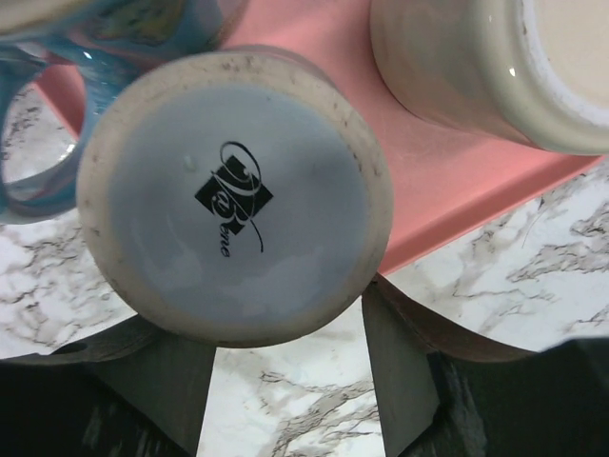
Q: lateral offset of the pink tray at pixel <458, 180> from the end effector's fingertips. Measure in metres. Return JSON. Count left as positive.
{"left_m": -0.080}
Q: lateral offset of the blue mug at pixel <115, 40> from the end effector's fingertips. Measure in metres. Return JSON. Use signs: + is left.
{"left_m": 0.030}
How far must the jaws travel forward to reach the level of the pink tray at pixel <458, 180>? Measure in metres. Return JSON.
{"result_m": 0.053}
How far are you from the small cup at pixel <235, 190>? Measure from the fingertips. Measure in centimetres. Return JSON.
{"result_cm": 7.7}
